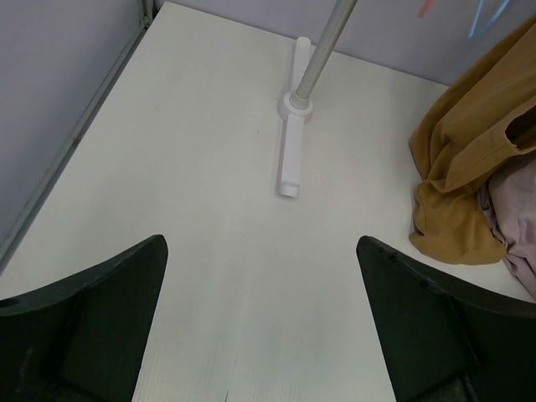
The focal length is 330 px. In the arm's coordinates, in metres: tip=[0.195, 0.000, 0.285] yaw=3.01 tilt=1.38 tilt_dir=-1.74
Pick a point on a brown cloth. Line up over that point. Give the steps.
Brown cloth: pixel (488, 138)
Going straight down, the gripper lands at: (220, 333)
Offset right in the picture ≈ 0.299 m
Offset up in the picture ≈ 0.210 m
Picture right, in the arm's axes = (cos(yaw), sin(yaw)) = (cos(3.01), sin(3.01)) = (-0.991, 0.131)
Picture up, in the arm's axes = (-sin(yaw), cos(yaw)) = (-0.131, -0.991)
Move = offset right · picture right + offset up · picture up = 0.299 · (-0.991, 0.131) + 0.210 · (-0.131, -0.991) = (-0.324, -0.169) m
New position = tip + move = (0.195, 0.000) + (-0.324, -0.169) = (-0.129, -0.169) m
Distance to move = √((-0.324)² + (-0.169)²) = 0.365 m
Already lined up (within 0.02 m)? 0.365 ≥ 0.02, so no
